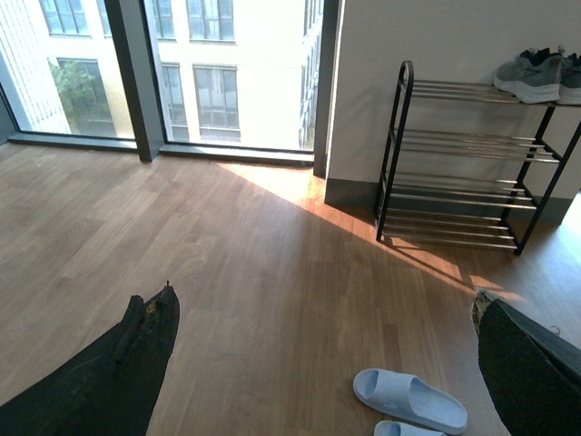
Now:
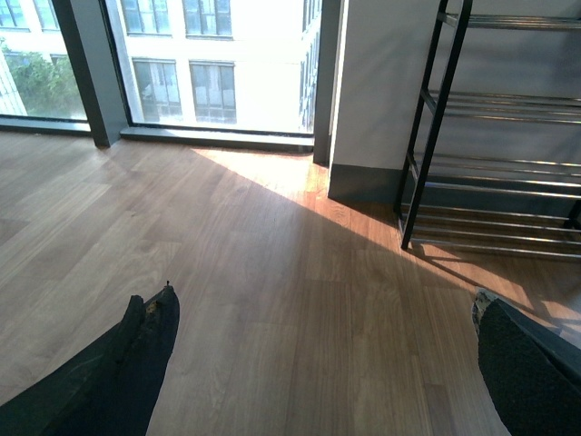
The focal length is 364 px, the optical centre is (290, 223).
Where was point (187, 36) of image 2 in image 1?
[191, 41]
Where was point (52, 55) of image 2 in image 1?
[57, 59]
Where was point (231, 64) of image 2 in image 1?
[234, 68]
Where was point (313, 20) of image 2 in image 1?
[314, 24]
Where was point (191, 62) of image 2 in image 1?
[194, 65]
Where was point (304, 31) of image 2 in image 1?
[305, 35]
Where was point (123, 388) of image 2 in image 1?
on the gripper
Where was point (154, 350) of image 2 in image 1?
on the gripper
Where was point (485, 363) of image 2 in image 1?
on the gripper
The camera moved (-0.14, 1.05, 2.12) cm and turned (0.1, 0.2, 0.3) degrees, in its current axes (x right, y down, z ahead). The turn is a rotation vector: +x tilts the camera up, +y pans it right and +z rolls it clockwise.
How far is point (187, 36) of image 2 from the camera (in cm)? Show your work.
In image 1: (191, 41)
Lens distortion: small
With the camera's turn undone = (191, 41) rotated by (-0.1, -0.2, -0.3) degrees = (189, 42)
Parallax in y = 42 - 36 = 6 px, too small to triangulate
Estimated depth ≈ 141.6 cm
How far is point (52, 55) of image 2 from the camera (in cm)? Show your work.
In image 1: (57, 59)
Lens distortion: small
With the camera's turn undone = (57, 59) rotated by (-0.1, -0.2, -0.3) degrees = (55, 61)
Parallax in y = 61 - 55 = 6 px, too small to triangulate
Estimated depth ≈ 150.8 cm
